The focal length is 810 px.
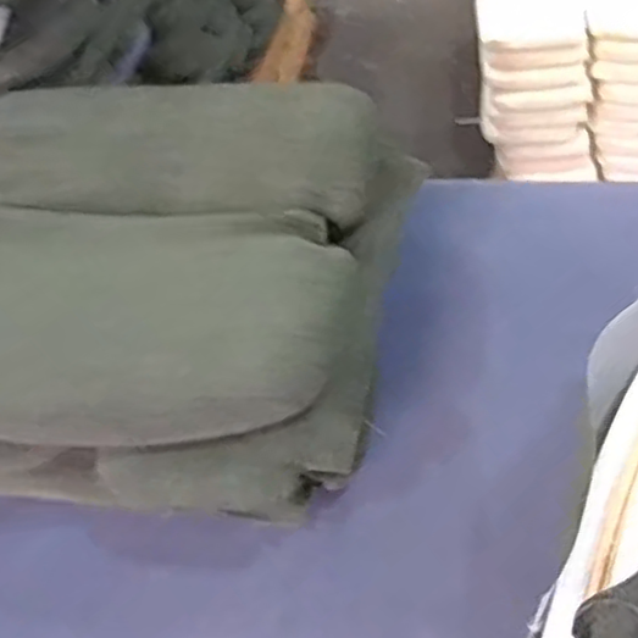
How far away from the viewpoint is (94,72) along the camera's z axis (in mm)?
1201

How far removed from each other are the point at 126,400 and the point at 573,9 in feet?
4.323

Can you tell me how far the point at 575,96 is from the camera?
1.651 m

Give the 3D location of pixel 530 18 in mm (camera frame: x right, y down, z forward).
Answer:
(428, -606, 1597)

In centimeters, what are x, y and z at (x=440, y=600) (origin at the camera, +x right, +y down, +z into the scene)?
(10.8, 24.7, 70.0)

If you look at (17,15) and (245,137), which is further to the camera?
(17,15)

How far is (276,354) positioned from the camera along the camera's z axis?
26.42 inches

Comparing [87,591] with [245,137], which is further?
[245,137]

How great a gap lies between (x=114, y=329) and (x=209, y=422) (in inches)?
4.80

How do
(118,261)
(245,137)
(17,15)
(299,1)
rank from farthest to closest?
(299,1)
(17,15)
(245,137)
(118,261)

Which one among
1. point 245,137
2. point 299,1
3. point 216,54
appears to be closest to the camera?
point 245,137

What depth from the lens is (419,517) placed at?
2.423 feet

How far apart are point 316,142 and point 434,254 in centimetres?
20.5

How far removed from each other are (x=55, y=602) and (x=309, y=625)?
0.705 feet

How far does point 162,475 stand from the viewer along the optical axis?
0.704 meters

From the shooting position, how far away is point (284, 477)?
671 millimetres

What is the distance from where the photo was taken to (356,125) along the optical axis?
2.720 ft

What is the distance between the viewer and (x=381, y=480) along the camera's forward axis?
76.6 cm

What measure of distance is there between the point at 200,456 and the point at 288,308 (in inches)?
5.64

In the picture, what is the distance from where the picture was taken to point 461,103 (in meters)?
2.250

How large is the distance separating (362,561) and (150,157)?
0.439 meters

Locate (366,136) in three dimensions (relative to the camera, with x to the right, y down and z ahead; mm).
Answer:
(51, -186, 829)

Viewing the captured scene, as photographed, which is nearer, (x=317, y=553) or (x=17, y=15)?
(x=317, y=553)
